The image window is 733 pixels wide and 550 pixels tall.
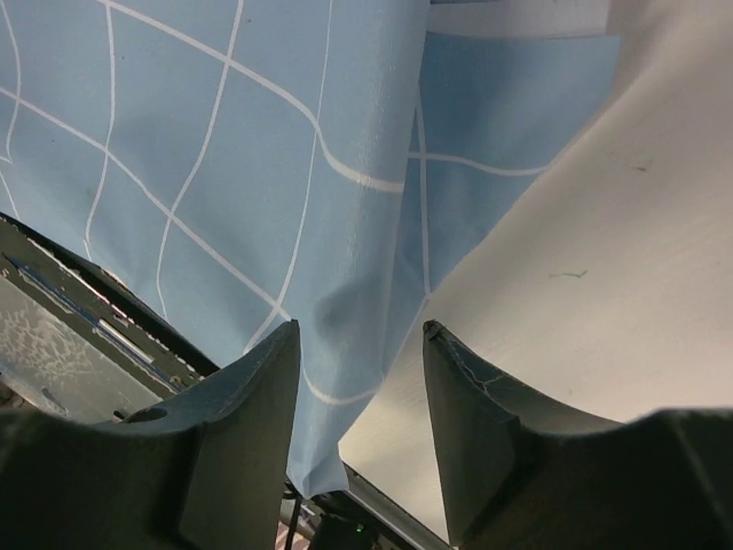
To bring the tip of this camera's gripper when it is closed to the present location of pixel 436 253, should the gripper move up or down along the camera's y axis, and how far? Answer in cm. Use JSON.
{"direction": "up", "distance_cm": 2.8}

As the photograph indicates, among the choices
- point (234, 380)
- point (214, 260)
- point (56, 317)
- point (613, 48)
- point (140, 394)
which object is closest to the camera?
point (234, 380)

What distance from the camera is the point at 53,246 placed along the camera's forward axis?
42.4cm

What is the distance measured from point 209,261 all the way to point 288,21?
0.423 ft

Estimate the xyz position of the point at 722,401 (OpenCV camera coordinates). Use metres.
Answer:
(0.177, 0.062, 0.220)

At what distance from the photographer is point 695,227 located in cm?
17.6

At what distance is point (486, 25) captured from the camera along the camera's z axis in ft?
0.506

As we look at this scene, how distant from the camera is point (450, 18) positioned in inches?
6.08

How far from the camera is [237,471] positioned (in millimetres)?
73

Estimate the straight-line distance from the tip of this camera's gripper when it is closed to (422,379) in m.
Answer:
0.173

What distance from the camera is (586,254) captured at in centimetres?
20.3

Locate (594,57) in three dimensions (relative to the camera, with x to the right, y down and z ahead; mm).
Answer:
(79, -75, 152)

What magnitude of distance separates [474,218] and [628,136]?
0.067 metres

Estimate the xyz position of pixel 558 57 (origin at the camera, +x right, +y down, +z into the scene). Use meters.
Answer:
(0.066, -0.075, 0.153)

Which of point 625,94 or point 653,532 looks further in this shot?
point 625,94

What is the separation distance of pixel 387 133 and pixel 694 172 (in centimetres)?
12.1

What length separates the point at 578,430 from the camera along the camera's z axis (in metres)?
0.062

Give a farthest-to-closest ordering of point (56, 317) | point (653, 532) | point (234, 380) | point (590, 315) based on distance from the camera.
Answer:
point (56, 317), point (590, 315), point (234, 380), point (653, 532)

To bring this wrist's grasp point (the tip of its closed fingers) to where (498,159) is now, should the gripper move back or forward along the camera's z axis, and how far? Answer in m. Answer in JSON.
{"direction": "forward", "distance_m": 0.030}

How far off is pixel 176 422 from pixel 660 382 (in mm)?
243

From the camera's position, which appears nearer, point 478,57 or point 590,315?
point 478,57

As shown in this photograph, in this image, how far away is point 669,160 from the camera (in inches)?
6.54

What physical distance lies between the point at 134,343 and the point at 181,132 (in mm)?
301

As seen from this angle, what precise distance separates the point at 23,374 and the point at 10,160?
0.525 meters

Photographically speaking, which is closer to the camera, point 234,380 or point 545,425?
point 545,425

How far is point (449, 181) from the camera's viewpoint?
194 mm

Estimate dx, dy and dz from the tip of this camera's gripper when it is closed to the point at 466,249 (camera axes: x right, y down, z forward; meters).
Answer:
(0.052, -0.030, 0.074)
